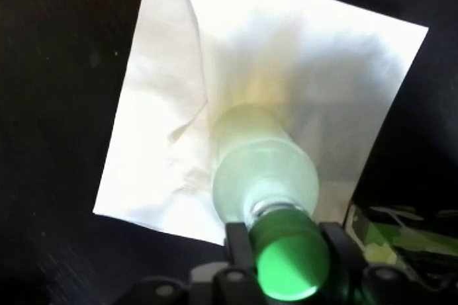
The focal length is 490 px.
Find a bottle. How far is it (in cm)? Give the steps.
Pixel: (263, 176)
Opposite edges: (216, 210), (317, 195)
Span in the image = √((317 - 216)² + (210 - 195)²) = 102 px
Actual span ≈ 4.4 cm
Depth = focal length × actual span / span in the image = 490 × 4.4 / 102 = 21.1 cm
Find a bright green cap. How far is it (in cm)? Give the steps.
Pixel: (290, 245)
Opposite edges: (283, 209), (300, 299)
Span in the image = √((300 - 283)² + (299 - 209)²) = 92 px
Actual span ≈ 3.2 cm
Depth = focal length × actual span / span in the image = 490 × 3.2 / 92 = 17.0 cm
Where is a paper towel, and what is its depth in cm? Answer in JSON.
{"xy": [245, 40], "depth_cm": 28.4}
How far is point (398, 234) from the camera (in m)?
0.274
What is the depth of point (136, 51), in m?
0.286
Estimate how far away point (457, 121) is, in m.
0.307
